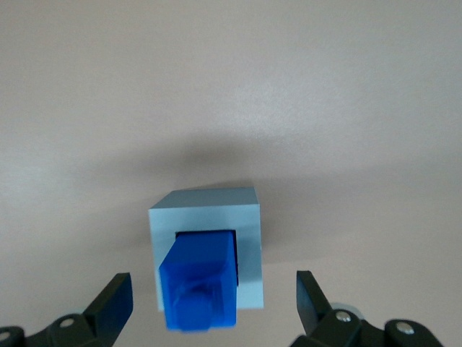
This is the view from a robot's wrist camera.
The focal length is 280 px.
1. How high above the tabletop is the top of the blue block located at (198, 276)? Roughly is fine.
143 mm
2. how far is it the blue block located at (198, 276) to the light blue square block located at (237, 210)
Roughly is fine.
67 mm
